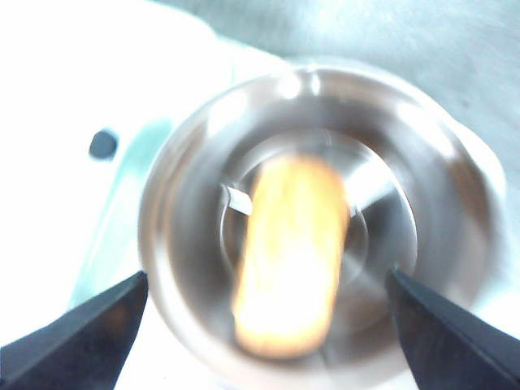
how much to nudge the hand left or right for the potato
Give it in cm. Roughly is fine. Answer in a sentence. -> Taken left-right from the claw, the potato is located 1 centimeter to the right.
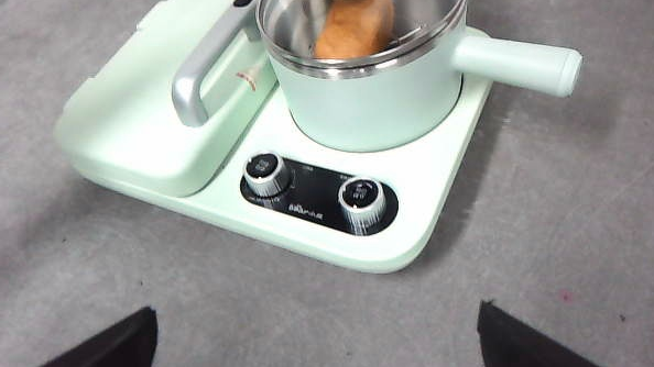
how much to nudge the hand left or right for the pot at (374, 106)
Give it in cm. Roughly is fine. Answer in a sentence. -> Taken left-right from the claw, the pot is located 4 centimeters to the right.
